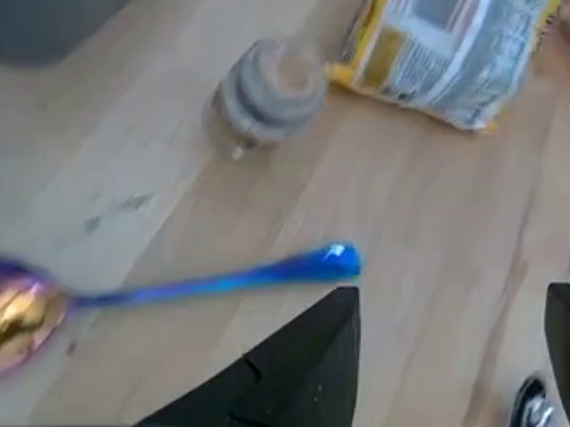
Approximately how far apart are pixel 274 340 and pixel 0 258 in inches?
7.07

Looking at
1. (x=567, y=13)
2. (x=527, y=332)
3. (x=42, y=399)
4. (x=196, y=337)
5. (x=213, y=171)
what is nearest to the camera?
(x=42, y=399)

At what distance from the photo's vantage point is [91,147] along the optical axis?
0.856 ft

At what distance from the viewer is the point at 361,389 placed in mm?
278

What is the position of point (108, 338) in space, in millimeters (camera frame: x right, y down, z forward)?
(-68, 50, 243)

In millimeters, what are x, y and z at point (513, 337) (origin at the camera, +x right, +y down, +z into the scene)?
(138, 75, 324)

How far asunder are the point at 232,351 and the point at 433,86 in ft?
0.576

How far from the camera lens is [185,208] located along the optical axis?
26.9 cm

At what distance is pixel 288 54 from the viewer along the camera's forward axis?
0.244 m

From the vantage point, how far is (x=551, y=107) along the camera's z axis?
39.8cm

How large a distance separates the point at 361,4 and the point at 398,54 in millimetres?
57

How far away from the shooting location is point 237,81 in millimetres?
249

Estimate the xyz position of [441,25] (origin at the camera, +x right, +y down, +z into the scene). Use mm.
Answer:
(87, -105, 302)

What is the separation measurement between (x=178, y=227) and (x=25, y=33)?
0.311ft

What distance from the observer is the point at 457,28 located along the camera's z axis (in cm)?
30.2

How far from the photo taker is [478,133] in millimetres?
358

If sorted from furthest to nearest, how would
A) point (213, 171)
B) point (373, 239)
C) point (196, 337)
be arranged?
point (373, 239)
point (213, 171)
point (196, 337)

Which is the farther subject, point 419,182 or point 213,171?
point 419,182

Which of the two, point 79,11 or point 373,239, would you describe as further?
point 373,239

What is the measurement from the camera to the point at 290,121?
246 mm

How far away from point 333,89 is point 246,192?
84 mm

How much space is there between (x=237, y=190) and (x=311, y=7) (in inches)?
4.89
